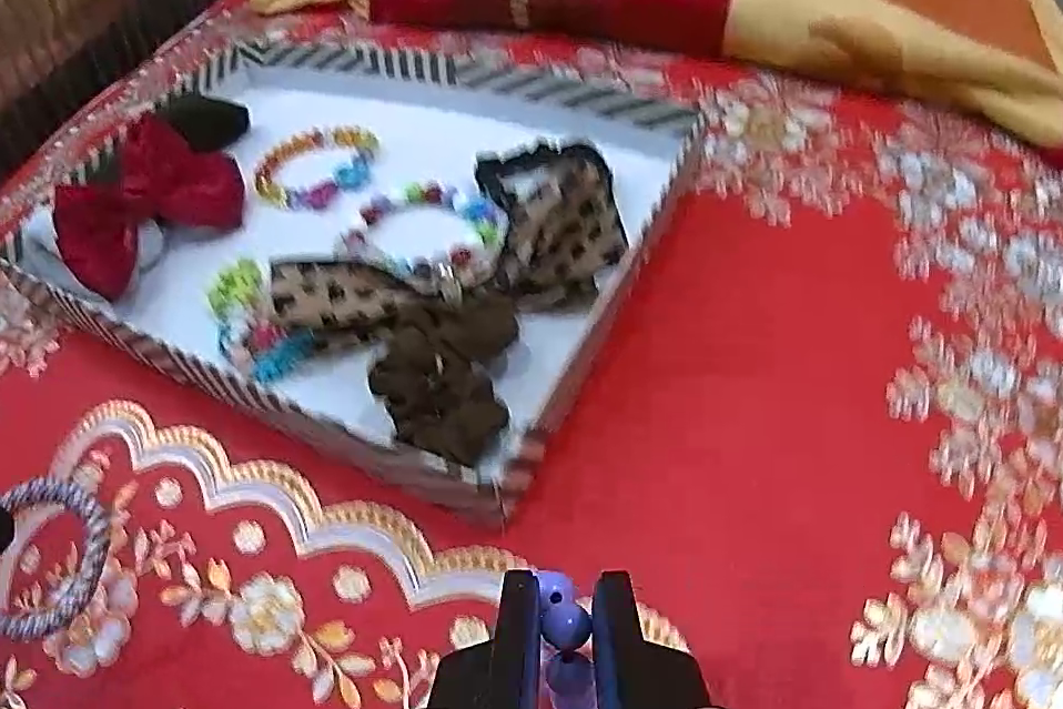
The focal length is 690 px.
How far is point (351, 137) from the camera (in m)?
0.354
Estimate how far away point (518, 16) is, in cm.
41.5
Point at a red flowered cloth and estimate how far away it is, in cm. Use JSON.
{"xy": [898, 439], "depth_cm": 24.2}
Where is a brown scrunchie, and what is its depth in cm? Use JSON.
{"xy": [429, 375], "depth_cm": 23.8}
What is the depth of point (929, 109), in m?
0.379
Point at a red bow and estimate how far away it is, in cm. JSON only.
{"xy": [164, 180], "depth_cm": 29.6}
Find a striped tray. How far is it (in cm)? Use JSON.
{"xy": [553, 104], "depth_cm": 34.0}
